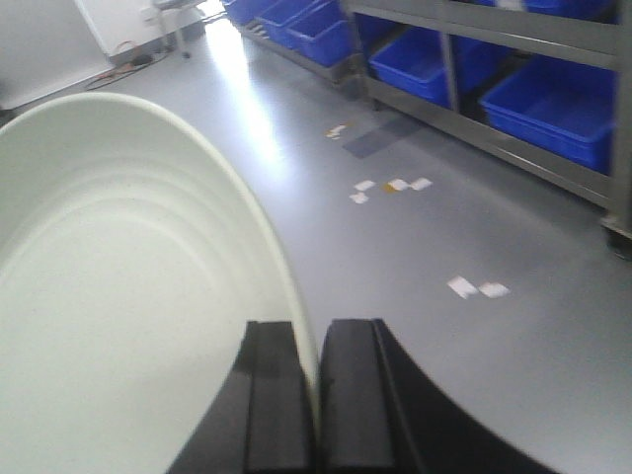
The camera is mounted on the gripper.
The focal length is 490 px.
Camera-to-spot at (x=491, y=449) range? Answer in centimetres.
The depth is 7.0 centimeters.
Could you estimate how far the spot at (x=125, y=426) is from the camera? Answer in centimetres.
Approximately 17.2 centimeters.
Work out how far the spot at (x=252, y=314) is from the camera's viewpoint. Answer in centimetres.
Maybe 14.8 centimeters.
